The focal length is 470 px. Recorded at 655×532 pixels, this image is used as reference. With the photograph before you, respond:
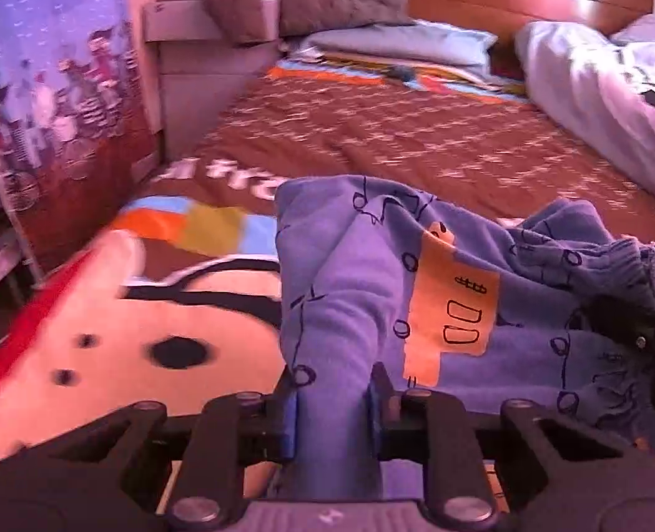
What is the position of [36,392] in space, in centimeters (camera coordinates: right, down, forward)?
(-18.9, 8.2, 25.1)

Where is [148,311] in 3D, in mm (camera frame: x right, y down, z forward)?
(-138, 36, 340)

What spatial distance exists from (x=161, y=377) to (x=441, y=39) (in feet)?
4.779

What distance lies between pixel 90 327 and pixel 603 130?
100.2cm

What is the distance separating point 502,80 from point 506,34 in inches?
14.26

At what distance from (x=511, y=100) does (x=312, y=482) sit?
4.228 feet

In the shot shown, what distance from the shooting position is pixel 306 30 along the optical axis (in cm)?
128.1

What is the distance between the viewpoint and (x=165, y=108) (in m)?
1.464

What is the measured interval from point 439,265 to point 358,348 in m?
0.080

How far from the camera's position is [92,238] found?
1005 millimetres

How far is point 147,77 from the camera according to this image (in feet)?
4.265

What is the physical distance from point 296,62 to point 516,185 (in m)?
0.862

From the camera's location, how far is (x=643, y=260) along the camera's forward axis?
0.180 m

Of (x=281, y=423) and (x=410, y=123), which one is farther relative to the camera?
(x=410, y=123)

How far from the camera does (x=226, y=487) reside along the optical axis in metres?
0.065

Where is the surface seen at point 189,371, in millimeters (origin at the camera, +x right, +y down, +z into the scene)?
(-93, 72, 299)

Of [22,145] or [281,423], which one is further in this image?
[22,145]

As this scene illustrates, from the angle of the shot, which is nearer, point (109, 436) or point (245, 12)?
point (109, 436)

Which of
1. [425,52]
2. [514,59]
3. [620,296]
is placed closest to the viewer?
[620,296]

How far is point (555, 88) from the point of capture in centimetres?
107.2

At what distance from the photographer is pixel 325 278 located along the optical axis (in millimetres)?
163

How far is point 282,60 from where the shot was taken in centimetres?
132.6

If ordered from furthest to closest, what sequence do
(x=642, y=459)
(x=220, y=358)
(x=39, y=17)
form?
1. (x=39, y=17)
2. (x=220, y=358)
3. (x=642, y=459)
